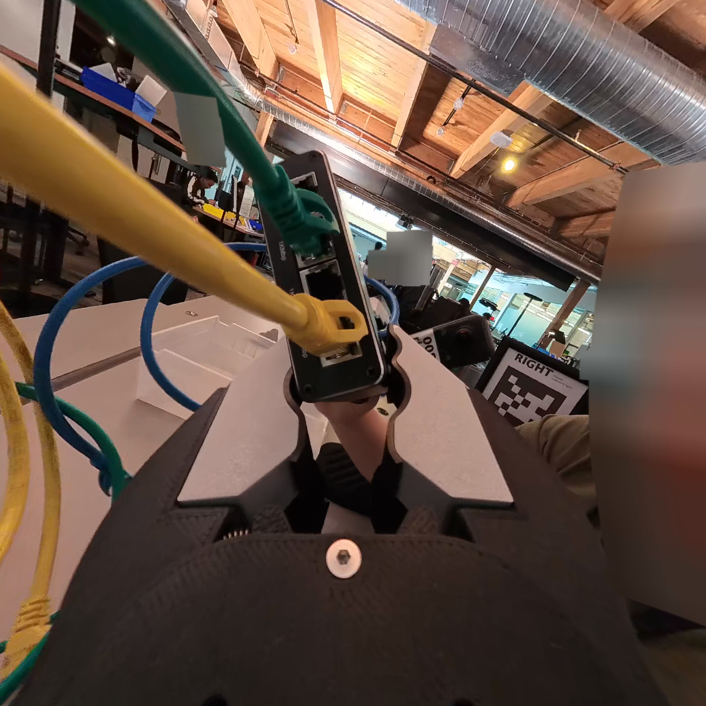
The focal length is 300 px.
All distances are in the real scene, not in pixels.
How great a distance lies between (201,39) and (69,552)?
575.2 centimetres

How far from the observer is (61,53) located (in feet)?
12.483

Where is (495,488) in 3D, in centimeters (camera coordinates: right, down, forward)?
(3.1, 3.0, 6.5)

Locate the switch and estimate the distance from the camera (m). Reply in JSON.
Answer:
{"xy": [336, 290], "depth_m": 0.094}

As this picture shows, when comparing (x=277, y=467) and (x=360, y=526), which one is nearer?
(x=277, y=467)

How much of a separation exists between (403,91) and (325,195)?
5.806 m

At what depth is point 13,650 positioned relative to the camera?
0.123 m

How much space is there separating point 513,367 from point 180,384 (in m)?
0.779

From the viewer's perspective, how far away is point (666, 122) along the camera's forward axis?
1.929m

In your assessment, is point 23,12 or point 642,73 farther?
point 23,12

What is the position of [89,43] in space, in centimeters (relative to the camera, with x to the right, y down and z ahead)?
(-408.7, -479.4, 459.5)

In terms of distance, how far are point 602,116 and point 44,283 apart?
4.010m

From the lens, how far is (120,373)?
18.84 inches

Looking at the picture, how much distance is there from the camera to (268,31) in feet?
14.570

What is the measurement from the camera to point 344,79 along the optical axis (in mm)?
4823

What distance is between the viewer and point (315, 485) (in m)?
0.438

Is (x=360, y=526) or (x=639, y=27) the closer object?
(x=360, y=526)

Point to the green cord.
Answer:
(294, 214)

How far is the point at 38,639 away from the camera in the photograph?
0.403 feet
